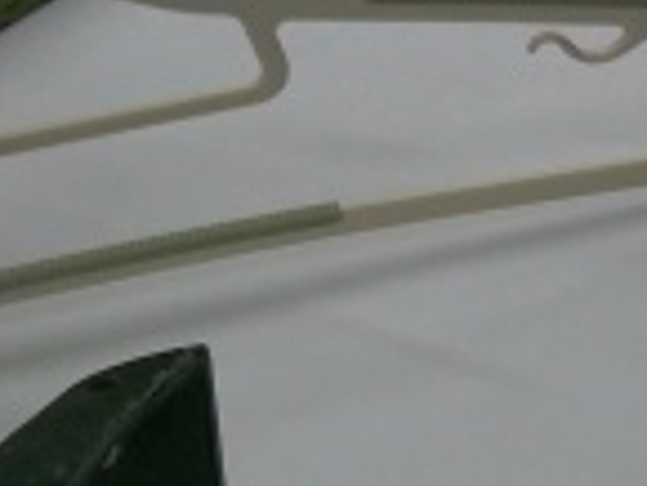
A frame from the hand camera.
[request] Camera distance of the spot at [377, 2]? Answer in a sentence.
[reply] Along the camera's viewing axis, the spot at [377, 2] is 26.3 centimeters out.
[request] Which has the larger depth value, the spot at [528, 78] or the spot at [363, 296]? Answer in a sentence.
[reply] From the camera's viewpoint, the farther of the spot at [528, 78] and the spot at [363, 296] is the spot at [528, 78].
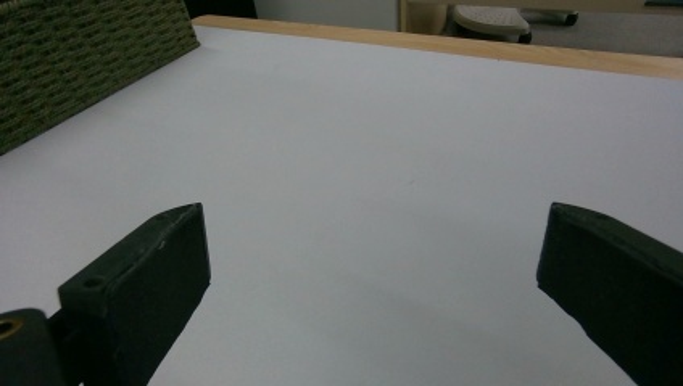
[request] Camera distance of the spot at [345, 184]? Answer in a sentence.
[reply] Along the camera's viewing axis, the spot at [345, 184] is 27.5 centimeters out.
[request] Which has the larger depth value, the spot at [329, 100] or the spot at [614, 325]? Answer in a sentence.
[reply] From the camera's viewpoint, the farther of the spot at [329, 100] and the spot at [614, 325] is the spot at [329, 100].
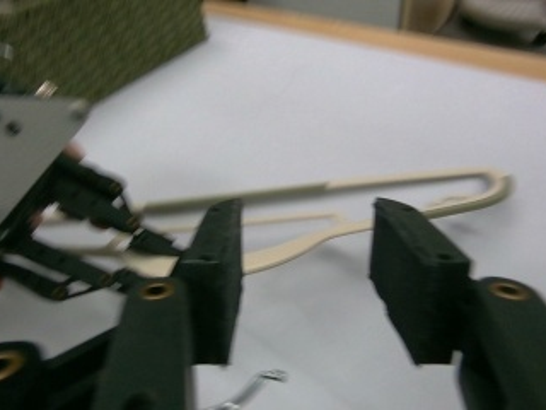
[request] Camera distance of the spot at [87, 23]? Answer in a sentence.
[reply] Along the camera's viewing axis, the spot at [87, 23] is 39.8 centimeters out.
[request] Which has the larger depth value, the spot at [476, 200] or the spot at [471, 137]? Answer in a sentence.
[reply] From the camera's viewpoint, the farther of the spot at [476, 200] and the spot at [471, 137] is the spot at [471, 137].
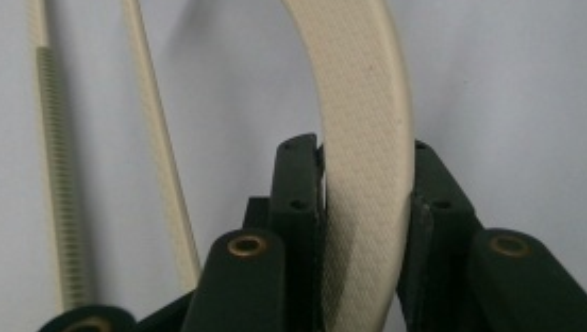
[request] Camera distance of the spot at [575, 233]? Answer in a sentence.
[reply] Along the camera's viewing axis, the spot at [575, 233] is 11.3 centimeters out.
